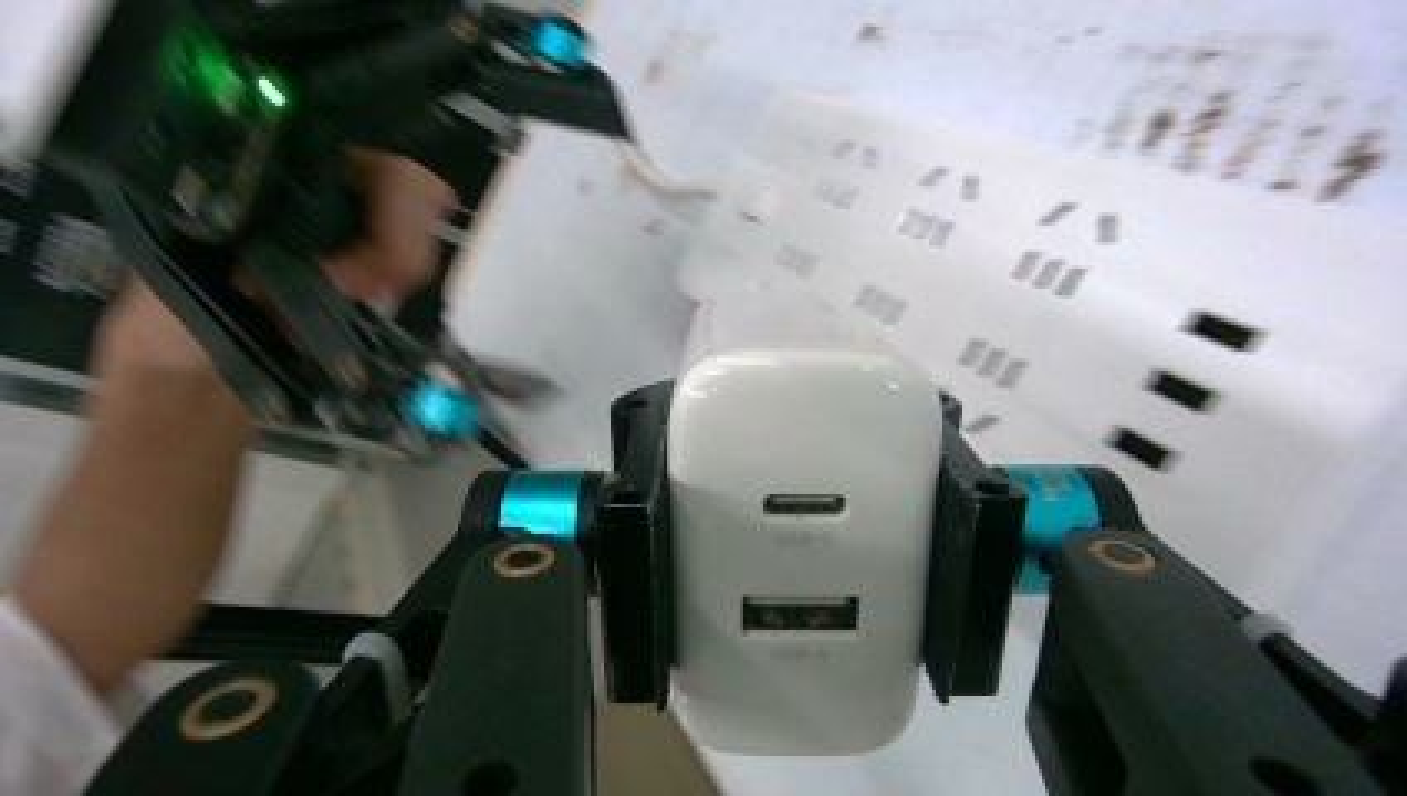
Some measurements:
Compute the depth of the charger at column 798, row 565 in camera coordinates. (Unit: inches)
3.4in
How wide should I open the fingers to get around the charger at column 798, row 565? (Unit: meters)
0.030m
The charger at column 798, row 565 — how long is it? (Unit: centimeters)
5.3cm
